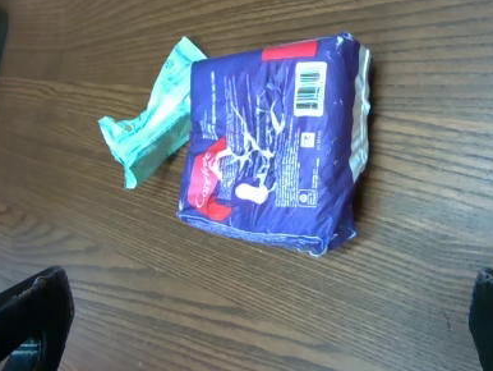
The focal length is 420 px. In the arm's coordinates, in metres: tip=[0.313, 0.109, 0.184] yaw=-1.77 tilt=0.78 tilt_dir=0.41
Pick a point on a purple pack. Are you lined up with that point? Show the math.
Purple pack: pixel (279, 96)
Going straight down, the gripper lands at: (419, 244)
Offset right in the image ≈ -0.068 m
Offset up in the image ≈ 0.090 m
Image right, in the arm's axes = (cos(yaw), sin(yaw)) = (cos(-1.77), sin(-1.77)) = (-0.198, -0.980)
Image up, in the arm's axes = (-sin(yaw), cos(yaw)) = (0.980, -0.198)
Move = offset right × image right + offset up × image up = -0.068 × (-0.198, -0.980) + 0.090 × (0.980, -0.198) = (0.102, 0.049) m
Target = tip + move = (0.313, 0.109) + (0.102, 0.049) = (0.415, 0.158) m
Distance to move = √(0.102² + 0.049²) = 0.113 m
Lined up (within 0.02 m)? 0.113 ≥ 0.02, so no
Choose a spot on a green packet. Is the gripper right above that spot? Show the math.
Green packet: pixel (146, 138)
Going straight down, the gripper lands at: (419, 244)
Offset right in the image ≈ -0.212 m
Offset up in the image ≈ 0.082 m
Image right, in the arm's axes = (cos(yaw), sin(yaw)) = (cos(-1.77), sin(-1.77)) = (-0.198, -0.980)
Image up, in the arm's axes = (-sin(yaw), cos(yaw)) = (0.980, -0.198)
Move = offset right × image right + offset up × image up = -0.212 × (-0.198, -0.980) + 0.082 × (0.980, -0.198) = (0.122, 0.192) m
Target = tip + move = (0.313, 0.109) + (0.122, 0.192) = (0.435, 0.301) m
Distance to move = √(0.122² + 0.192²) = 0.227 m
Lined up (within 0.02 m)? 0.227 ≥ 0.02, so no
